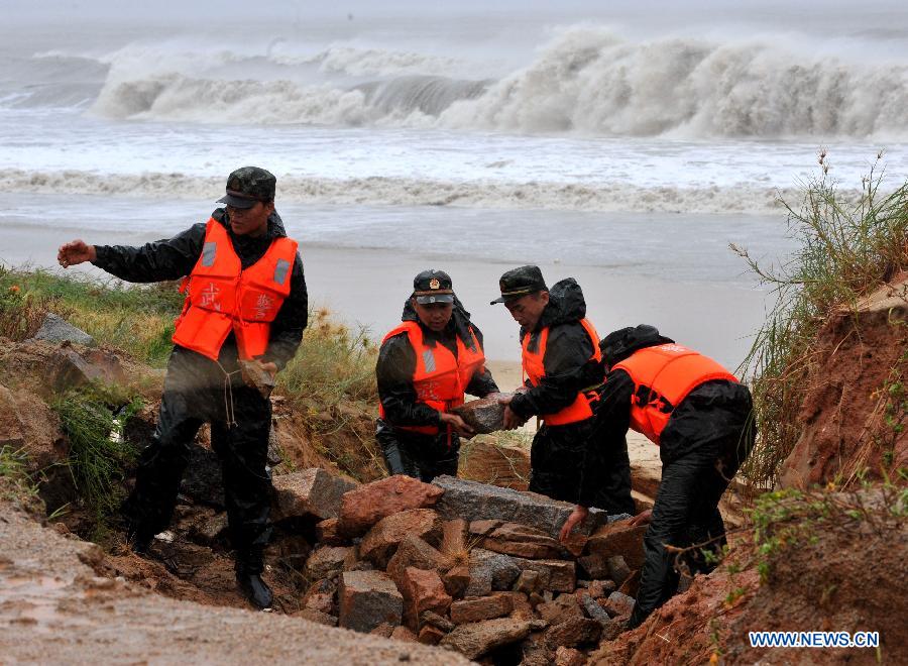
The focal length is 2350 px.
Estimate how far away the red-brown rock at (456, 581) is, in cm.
1131.2
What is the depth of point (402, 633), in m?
10.875
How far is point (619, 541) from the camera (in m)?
12.117
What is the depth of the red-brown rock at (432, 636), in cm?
1082.0
